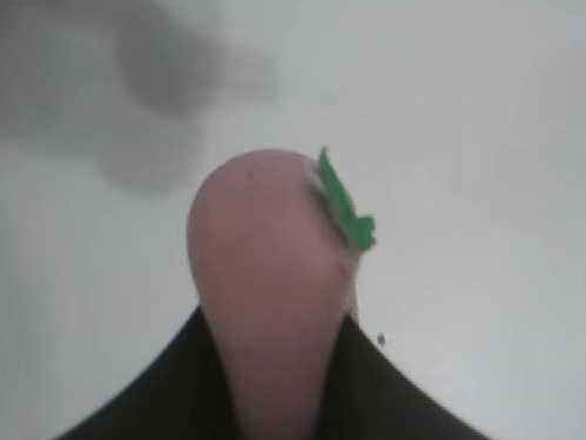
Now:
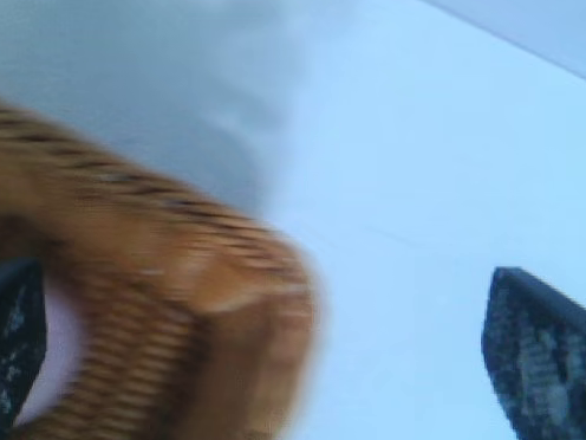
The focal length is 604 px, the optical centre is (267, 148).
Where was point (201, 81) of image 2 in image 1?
out of view
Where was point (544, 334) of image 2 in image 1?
on the gripper
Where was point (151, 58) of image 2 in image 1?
out of view
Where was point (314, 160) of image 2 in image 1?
out of view
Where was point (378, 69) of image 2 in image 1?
out of view
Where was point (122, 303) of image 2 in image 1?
out of view
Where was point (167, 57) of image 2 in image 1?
out of view
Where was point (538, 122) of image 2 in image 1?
out of view
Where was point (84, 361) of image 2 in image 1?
out of view
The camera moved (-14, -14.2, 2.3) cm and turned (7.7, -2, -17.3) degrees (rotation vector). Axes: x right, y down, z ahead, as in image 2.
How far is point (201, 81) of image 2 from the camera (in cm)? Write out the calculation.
Match in image 1: out of view, so can't triangulate
Estimated depth ≈ 29.7 cm
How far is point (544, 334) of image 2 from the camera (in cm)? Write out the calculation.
Match in image 1: it moves with the camera, so can't triangulate
Estimated depth ≈ 10.0 cm
